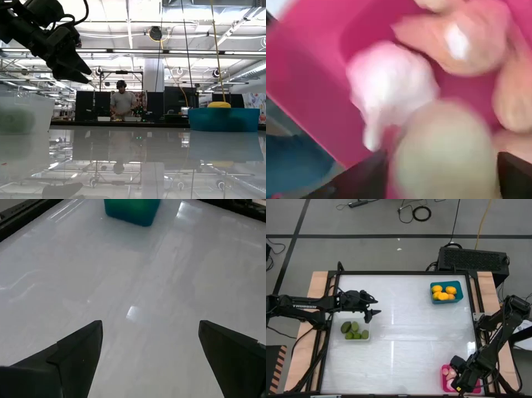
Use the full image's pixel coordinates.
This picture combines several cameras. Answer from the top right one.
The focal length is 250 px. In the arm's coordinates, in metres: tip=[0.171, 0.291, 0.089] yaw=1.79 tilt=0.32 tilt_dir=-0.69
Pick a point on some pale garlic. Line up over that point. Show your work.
Pale garlic: at (448, 165)
Spot straight below the gripper: (446, 159)
Offset right in the image ≈ 0.002 m
Offset up in the image ≈ 0.004 m
Image right, in the arm's axes = (cos(yaw), sin(yaw)) = (cos(1.79), sin(1.79)) = (-0.217, 0.976)
Image up, in the arm's axes = (-sin(yaw), cos(yaw)) = (-0.976, -0.217)
Move = offset right × image right + offset up × image up = 0.002 × (-0.217, 0.976) + 0.004 × (-0.976, -0.217) = (-0.004, 0.001) m
Target = tip + move = (0.171, 0.291) + (-0.004, 0.001) = (0.167, 0.292) m
Distance to move = √((-0.004)² + 0.001²) = 0.004 m
Lined up to begin with (within 0.02 m)? 0.004 < 0.02, so yes
